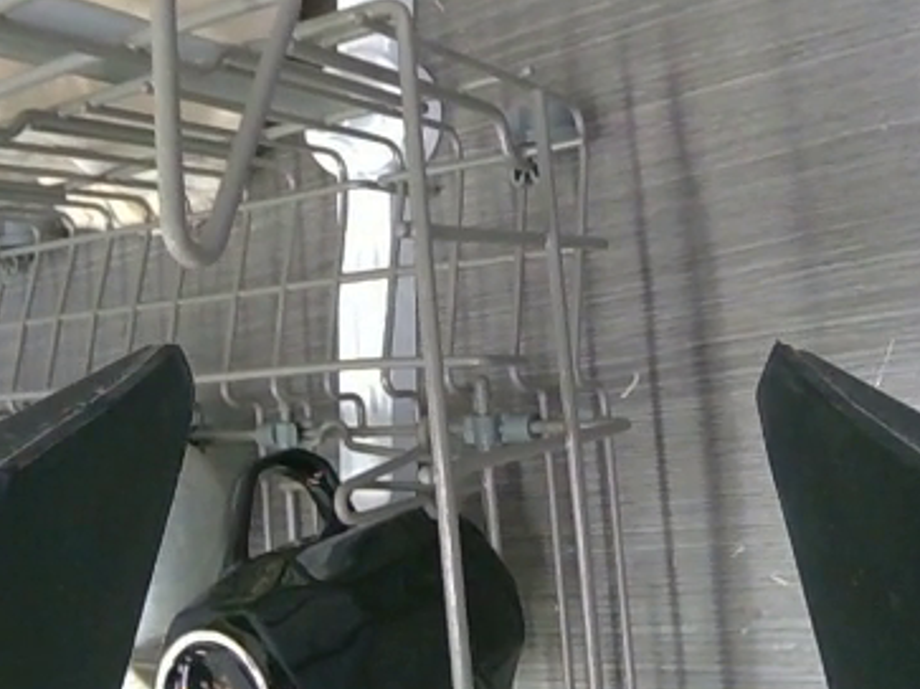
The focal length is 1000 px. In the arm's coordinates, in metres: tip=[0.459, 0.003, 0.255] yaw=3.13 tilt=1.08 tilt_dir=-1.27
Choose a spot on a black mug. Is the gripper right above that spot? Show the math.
Black mug: pixel (305, 672)
Spot straight below the gripper: (813, 375)
Error right in the picture ≈ -0.109 m
Error up in the picture ≈ -0.082 m
Picture right, in the arm's axes = (cos(yaw), sin(yaw)) = (cos(3.13), sin(3.13)) = (-1.000, 0.012)
Picture up, in the arm's axes = (-sin(yaw), cos(yaw)) = (-0.012, -1.000)
Move = error right × picture right + error up × picture up = -0.109 × (-1.000, 0.012) + (-0.082) × (-0.012, -1.000) = (0.110, 0.081) m
Target = tip + move = (0.459, 0.003) + (0.110, 0.081) = (0.569, 0.084) m
Distance to move = √(0.110² + 0.081²) = 0.137 m
Lined up (within 0.02 m)? 0.137 ≥ 0.02, so no
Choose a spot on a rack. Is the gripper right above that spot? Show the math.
Rack: pixel (338, 203)
Spot straight below the gripper: (813, 375)
Error right in the picture ≈ -0.196 m
Error up in the picture ≈ 0.076 m
Picture right, in the arm's axes = (cos(yaw), sin(yaw)) = (cos(3.13), sin(3.13)) = (-1.000, 0.012)
Picture up, in the arm's axes = (-sin(yaw), cos(yaw)) = (-0.012, -1.000)
Move = error right × picture right + error up × picture up = -0.196 × (-1.000, 0.012) + 0.076 × (-0.012, -1.000) = (0.195, -0.078) m
Target = tip + move = (0.459, 0.003) + (0.195, -0.078) = (0.654, -0.075) m
Distance to move = √(0.195² + (-0.078)²) = 0.210 m
Lined up (within 0.02 m)? 0.210 ≥ 0.02, so no
